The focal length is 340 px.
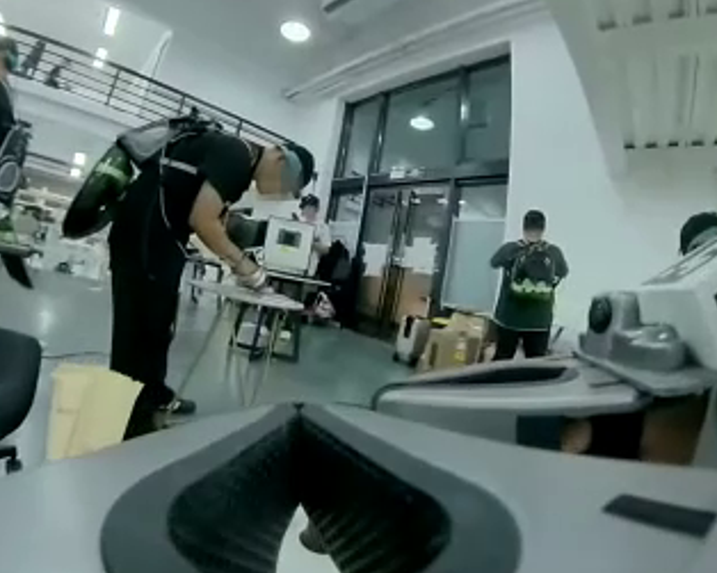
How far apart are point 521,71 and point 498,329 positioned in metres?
3.472

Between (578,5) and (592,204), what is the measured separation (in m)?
2.583

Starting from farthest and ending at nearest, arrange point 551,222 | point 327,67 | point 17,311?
point 327,67, point 551,222, point 17,311

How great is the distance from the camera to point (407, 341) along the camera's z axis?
13.387 feet

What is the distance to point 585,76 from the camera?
77.86 inches

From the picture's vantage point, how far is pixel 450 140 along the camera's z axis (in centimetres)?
513.3

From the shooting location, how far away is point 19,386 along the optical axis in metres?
0.491

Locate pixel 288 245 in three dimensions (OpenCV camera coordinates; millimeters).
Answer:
(-582, -343, 2860)

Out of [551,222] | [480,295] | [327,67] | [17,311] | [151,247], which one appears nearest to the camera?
[151,247]

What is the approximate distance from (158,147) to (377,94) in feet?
19.526

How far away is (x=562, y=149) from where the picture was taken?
3735 millimetres

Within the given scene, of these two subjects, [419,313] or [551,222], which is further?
[419,313]

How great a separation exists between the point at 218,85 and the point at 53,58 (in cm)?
300.4

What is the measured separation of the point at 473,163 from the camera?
15.817ft

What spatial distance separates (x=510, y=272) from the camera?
2925mm

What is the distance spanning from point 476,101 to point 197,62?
502.7 centimetres

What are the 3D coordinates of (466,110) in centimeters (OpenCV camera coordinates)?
(176.6, -266.6, 496.6)

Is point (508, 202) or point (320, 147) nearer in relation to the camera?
point (508, 202)

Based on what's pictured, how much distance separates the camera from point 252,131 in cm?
595.8

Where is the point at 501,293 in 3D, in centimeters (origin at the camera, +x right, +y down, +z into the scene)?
(125.0, 7.5, 303.1)

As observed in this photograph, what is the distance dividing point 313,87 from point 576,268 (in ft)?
17.862

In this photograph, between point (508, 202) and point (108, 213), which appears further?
point (508, 202)

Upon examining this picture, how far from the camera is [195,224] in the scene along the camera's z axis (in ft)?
3.835
